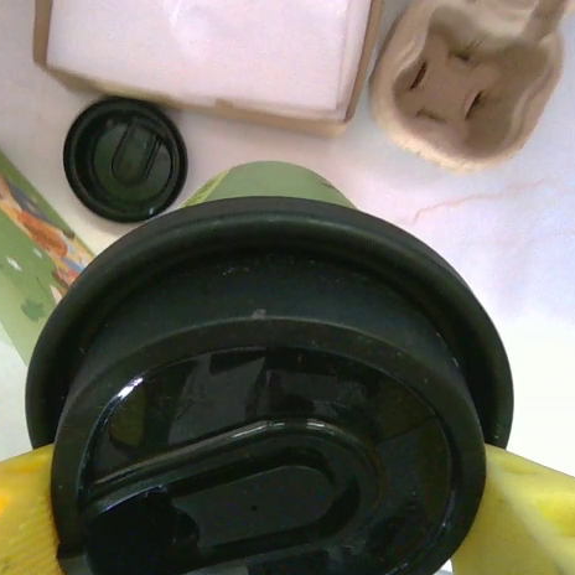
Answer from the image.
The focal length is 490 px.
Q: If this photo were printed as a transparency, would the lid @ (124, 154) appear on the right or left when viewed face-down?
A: right
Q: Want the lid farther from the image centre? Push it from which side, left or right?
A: right
